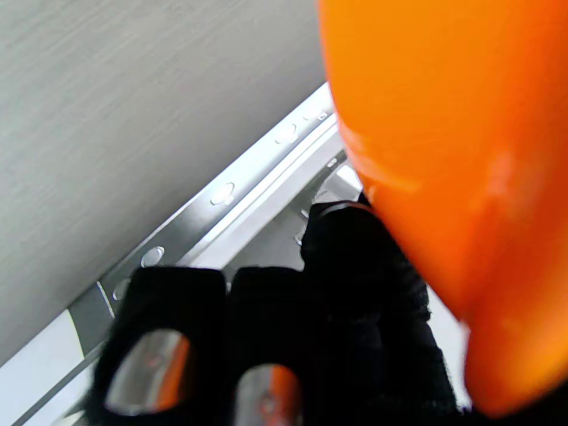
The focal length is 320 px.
What's the z-distance of point column 0, row 234 from the camera? Use centimetres. A rough figure will do. Number only.
25
What's the z-distance of point column 82, row 364 from the camera? Use centimetres. A rough figure will do. Number only.
32
What's the z-distance of point column 313, row 55 from the camera? Use centimetres. A rough figure will do. Number only.
35
What's the z-distance of point column 134, row 236 from the camera? Use centimetres. A rough figure will do. Number only.
36
